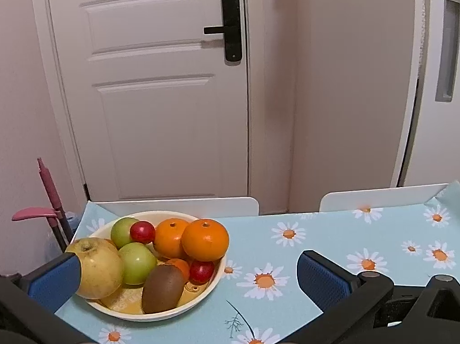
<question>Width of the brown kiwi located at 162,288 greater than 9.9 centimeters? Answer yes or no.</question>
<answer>no</answer>
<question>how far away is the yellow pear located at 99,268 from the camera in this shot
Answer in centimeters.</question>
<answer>34.8</answer>
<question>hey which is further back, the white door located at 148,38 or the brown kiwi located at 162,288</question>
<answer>white door</answer>
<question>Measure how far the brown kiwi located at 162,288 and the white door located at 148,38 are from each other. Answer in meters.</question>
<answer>1.100</answer>
